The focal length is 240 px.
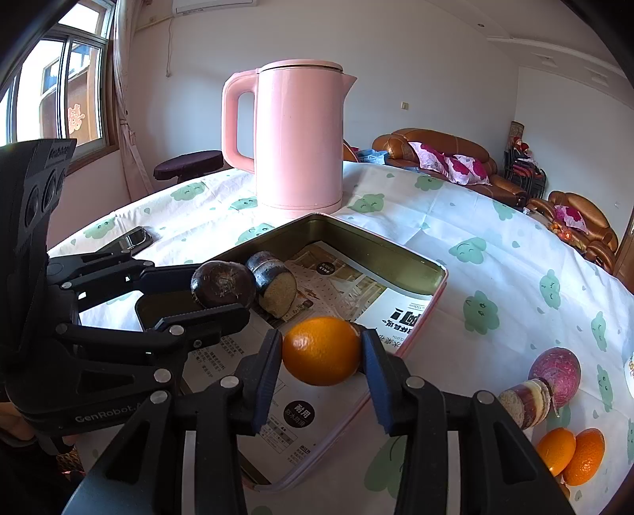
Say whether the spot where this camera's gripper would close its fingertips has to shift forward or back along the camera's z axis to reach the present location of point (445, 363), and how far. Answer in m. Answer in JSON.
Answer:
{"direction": "forward", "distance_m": 0.032}

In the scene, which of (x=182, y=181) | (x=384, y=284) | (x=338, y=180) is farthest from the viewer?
(x=182, y=181)

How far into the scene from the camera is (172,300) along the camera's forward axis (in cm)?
15.9

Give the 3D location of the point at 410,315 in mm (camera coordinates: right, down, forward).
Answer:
(76, 36, 194)

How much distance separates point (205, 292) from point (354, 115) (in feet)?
8.77

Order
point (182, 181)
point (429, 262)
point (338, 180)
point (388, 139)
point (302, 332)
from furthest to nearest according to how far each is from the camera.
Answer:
point (388, 139) > point (182, 181) > point (338, 180) > point (429, 262) > point (302, 332)

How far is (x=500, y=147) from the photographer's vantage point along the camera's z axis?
2817 millimetres

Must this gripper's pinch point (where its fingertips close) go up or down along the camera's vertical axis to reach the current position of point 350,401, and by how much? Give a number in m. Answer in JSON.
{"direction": "down", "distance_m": 0.045}

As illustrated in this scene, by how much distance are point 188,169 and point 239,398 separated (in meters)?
1.98

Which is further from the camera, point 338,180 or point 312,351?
point 338,180

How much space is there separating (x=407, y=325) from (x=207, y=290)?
150mm

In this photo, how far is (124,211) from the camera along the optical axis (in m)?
0.31

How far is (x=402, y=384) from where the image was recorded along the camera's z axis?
75 mm

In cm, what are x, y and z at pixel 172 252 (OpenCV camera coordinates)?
(-18.4, -2.5, 26.3)

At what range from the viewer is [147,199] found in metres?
0.34

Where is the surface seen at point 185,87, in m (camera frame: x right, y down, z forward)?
(-1.247, -1.717, 1.491)

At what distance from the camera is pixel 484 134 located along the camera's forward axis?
263.4 centimetres

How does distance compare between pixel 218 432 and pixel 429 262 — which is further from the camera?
pixel 429 262

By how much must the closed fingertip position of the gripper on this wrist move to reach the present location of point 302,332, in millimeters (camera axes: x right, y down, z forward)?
(-10, -8, -15)

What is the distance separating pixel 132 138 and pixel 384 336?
97.50 inches

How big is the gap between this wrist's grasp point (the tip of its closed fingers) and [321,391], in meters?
0.04

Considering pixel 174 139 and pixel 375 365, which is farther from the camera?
pixel 174 139

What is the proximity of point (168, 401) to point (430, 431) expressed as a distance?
0.08 meters

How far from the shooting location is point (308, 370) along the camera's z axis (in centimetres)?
10.7

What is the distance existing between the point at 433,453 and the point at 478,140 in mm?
4061

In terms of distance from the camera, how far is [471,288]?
0.763 feet

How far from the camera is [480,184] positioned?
2217mm
